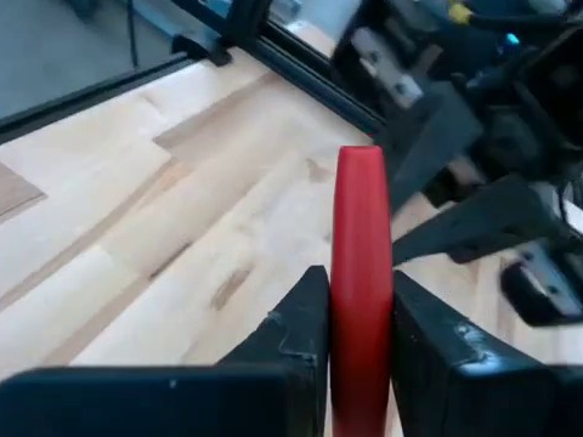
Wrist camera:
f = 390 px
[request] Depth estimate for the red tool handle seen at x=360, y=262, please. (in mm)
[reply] 87 mm.
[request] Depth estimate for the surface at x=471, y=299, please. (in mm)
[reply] 351 mm.
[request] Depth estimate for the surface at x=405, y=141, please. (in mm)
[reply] 177 mm.
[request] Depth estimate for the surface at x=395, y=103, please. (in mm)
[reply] 193 mm.
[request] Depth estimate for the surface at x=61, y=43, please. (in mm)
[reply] 1596 mm.
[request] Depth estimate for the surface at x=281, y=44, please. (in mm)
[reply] 489 mm.
